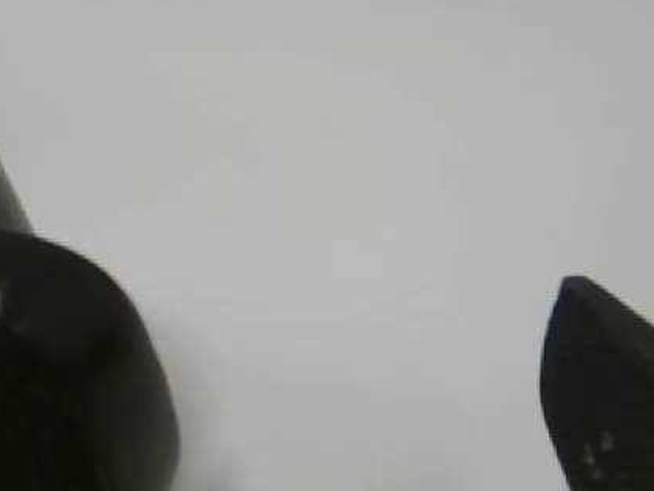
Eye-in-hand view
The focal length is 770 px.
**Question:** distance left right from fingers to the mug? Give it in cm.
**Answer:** 3.7 cm left.

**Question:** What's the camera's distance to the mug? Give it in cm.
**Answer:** 8.8 cm.

